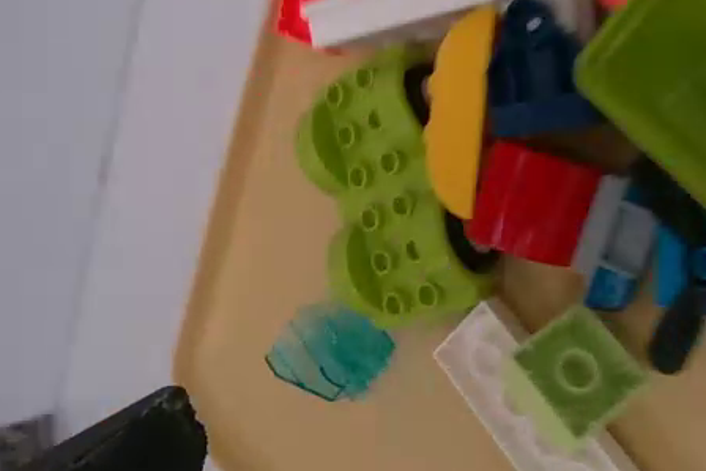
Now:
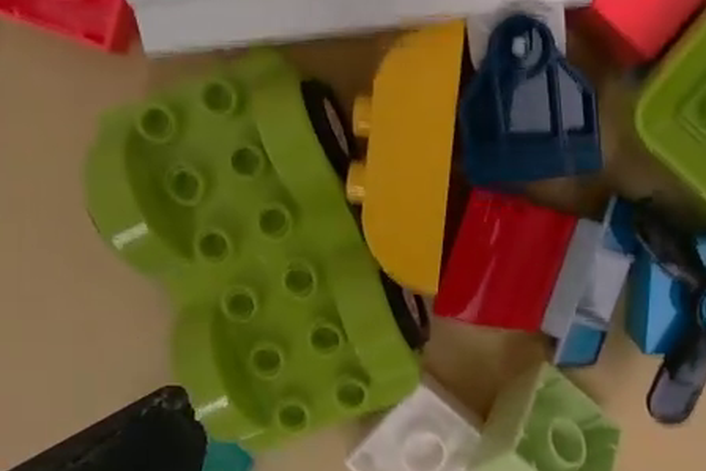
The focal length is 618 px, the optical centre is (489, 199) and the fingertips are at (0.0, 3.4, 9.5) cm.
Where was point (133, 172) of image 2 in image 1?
[316, 126]
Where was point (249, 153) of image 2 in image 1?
[376, 114]
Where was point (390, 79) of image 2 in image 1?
[443, 56]
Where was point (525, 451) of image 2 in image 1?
[524, 362]
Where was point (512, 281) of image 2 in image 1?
[533, 219]
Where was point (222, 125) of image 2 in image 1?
[365, 95]
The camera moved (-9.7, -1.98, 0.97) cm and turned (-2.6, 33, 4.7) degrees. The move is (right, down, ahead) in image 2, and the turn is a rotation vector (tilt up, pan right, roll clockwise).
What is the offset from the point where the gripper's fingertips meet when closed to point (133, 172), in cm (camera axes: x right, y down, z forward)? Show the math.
Same point in image 1: (316, 126)
Lens distortion: small
Without the rotation = (316, 126) rotated by (2.6, -33, -4.7) degrees = (-228, 97)
Shift in x = -228 - 133 = -361 px
Pixels from centre = -228 - 489 = -717 px
Depth = (focal length × move right - pixels from centre × move ahead) / shift = (618 × (-9.7) - (-717) × 0.97) / (-361) = (-5994.6 - (-695.49)) / (-361) = -5299.11 / (-361) = 14.7 cm
Right of the camera = (x - centre x) × depth / focal length = (133 - 489) × 14.7 / 618 = -8.5 cm
Down from the camera = (y - centre y) × depth / focal length = (172 - 199) × 14.7 / 618 = -0.6 cm
Offset = (right, down, depth) - fingertips = (-8.5, -0.6, 14.7) - (0.0, 3.4, 9.5) = (-8.5, -4.0, 5.2) cm
If I closed now, would that point be between the fingertips? no
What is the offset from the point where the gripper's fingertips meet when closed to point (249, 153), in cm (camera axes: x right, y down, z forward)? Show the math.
Same point in image 1: (376, 114)
Lens distortion: small
Without the rotation = (376, 114) rotated by (2.6, -33, -4.7) degrees = (-110, 80)
Shift in x = -110 - 249 = -359 px
Pixels from centre = -110 - 489 = -599 px
Depth = (focal length × move right - pixels from centre × move ahead) / shift = (618 × (-9.7) - (-599) × 0.97) / (-359) = (-5994.6 - (-581.03)) / (-359) = -5413.57 / (-359) = 15.1 cm
Right of the camera = (x - centre x) × depth / focal length = (249 - 489) × 15.1 / 618 = -5.9 cm
Down from the camera = (y - centre y) × depth / focal length = (153 - 199) × 15.1 / 618 = -1.1 cm
Offset = (right, down, depth) - fingertips = (-5.9, -1.1, 15.1) - (0.0, 3.4, 9.5) = (-5.9, -4.5, 5.6) cm
If I closed now, would that point be between the fingertips? no
